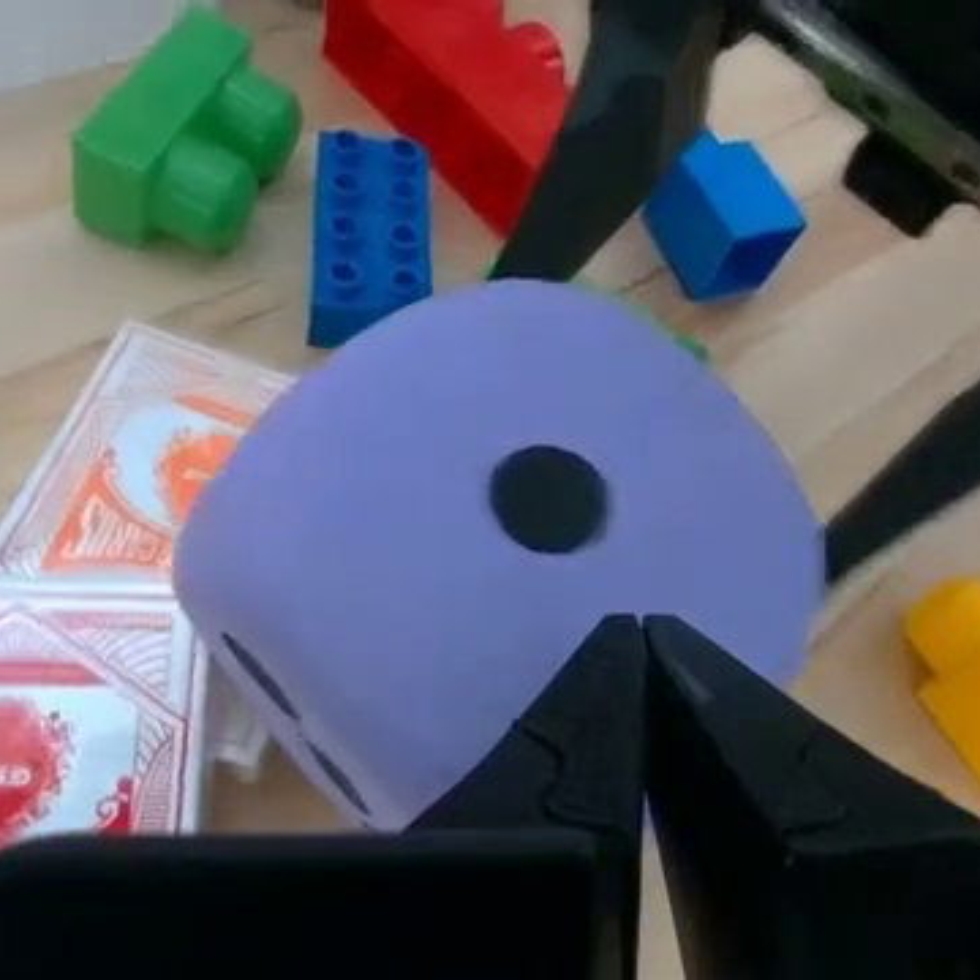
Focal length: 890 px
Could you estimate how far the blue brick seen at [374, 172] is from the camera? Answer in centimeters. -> About 25.2 cm.
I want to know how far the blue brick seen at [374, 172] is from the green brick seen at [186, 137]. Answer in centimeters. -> About 5.0 cm.
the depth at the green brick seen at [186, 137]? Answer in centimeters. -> About 22.8 cm.
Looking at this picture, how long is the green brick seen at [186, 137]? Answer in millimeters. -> About 61 mm.
